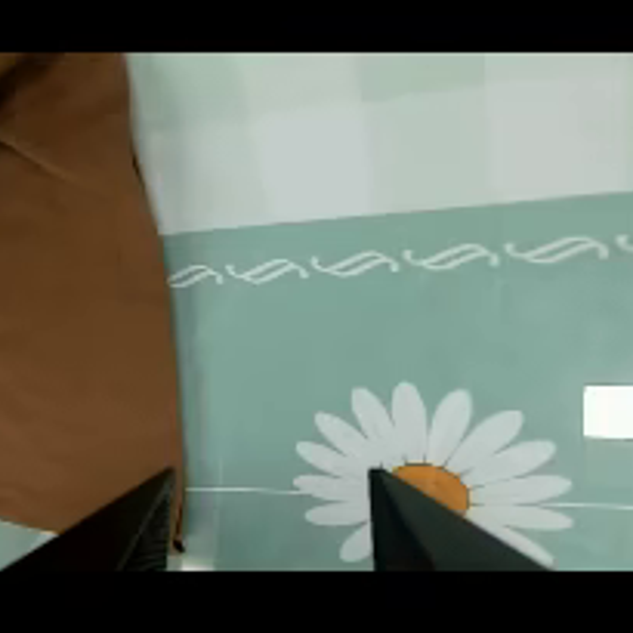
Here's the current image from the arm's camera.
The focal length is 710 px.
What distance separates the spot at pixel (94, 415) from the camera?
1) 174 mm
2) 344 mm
2) 344 mm
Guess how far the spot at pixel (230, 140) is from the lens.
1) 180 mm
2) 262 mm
2) 262 mm
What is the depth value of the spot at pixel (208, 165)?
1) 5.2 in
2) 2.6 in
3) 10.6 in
3) 10.6 in
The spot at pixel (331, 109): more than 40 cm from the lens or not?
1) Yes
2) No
2) No
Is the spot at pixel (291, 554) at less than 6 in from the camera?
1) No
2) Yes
1) No
